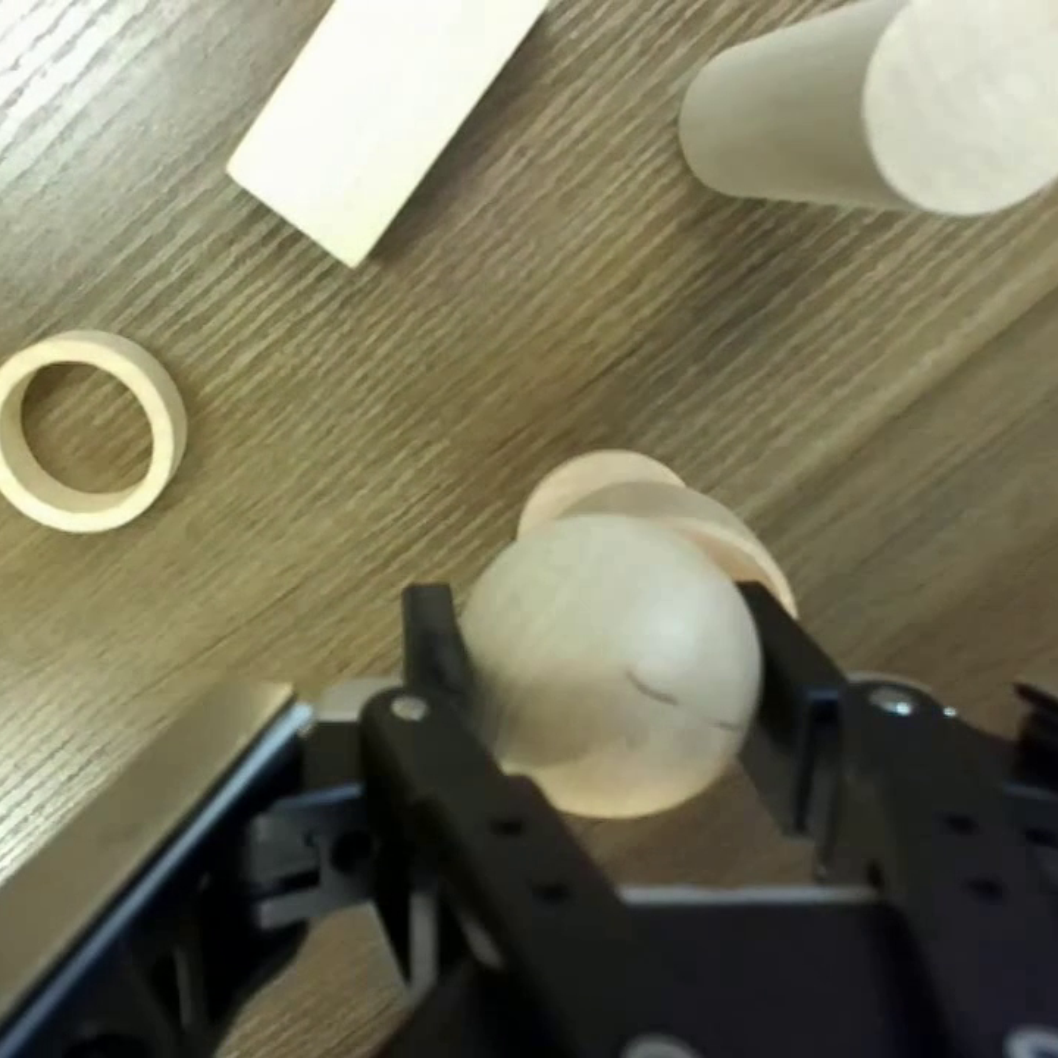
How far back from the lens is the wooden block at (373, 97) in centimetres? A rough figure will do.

The z-distance from the camera to the wooden block at (373, 97) is 19 centimetres.

